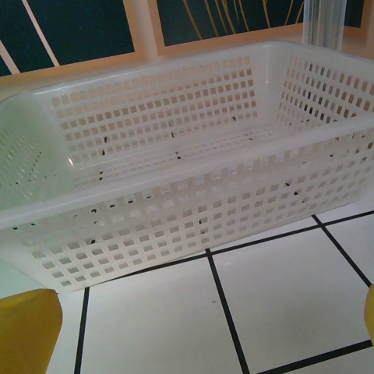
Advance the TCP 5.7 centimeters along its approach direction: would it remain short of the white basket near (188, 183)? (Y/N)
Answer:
Y
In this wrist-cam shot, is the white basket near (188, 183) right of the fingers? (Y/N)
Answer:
N
